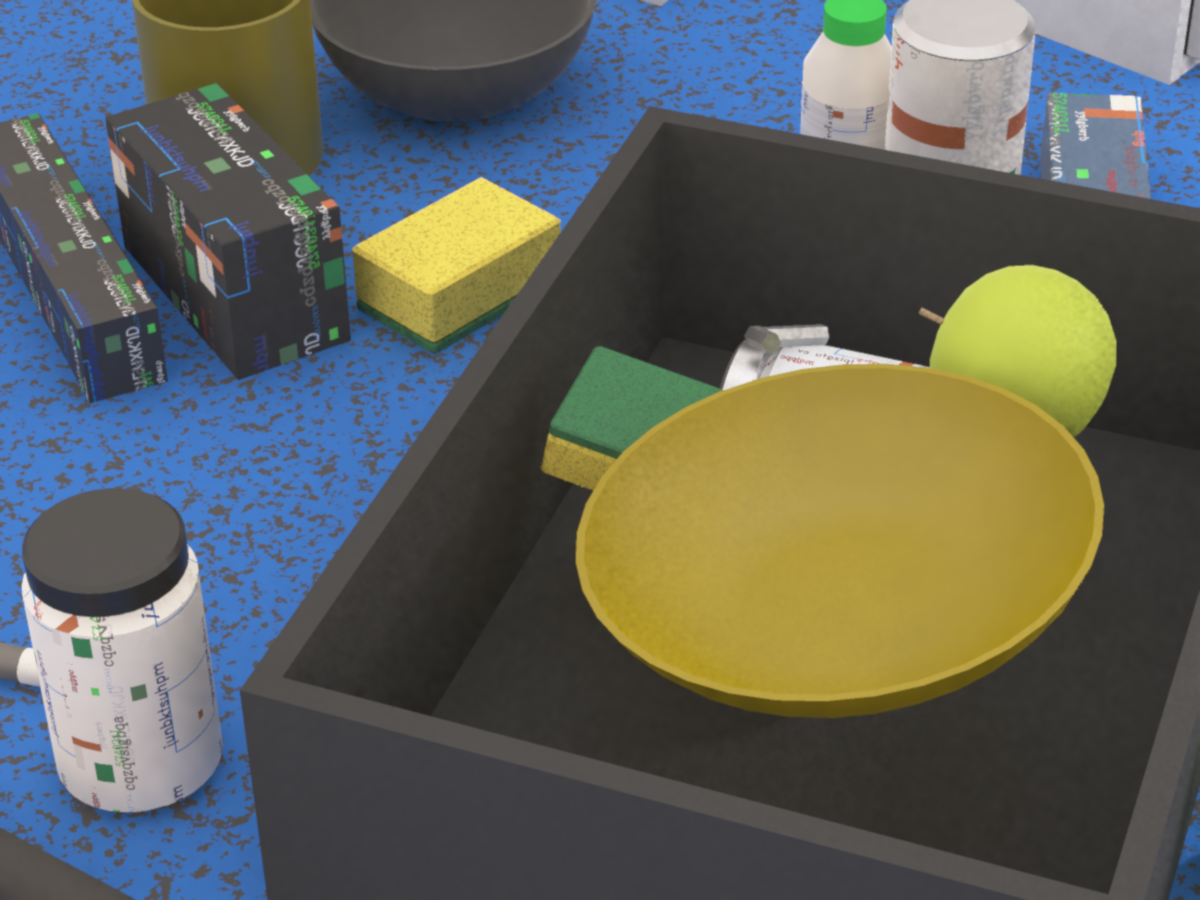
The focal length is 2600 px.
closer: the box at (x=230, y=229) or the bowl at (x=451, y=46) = box
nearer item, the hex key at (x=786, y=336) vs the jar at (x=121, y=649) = jar
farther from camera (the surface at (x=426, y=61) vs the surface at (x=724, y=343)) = surface at (x=426, y=61)
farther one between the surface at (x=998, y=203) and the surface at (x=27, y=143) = surface at (x=27, y=143)
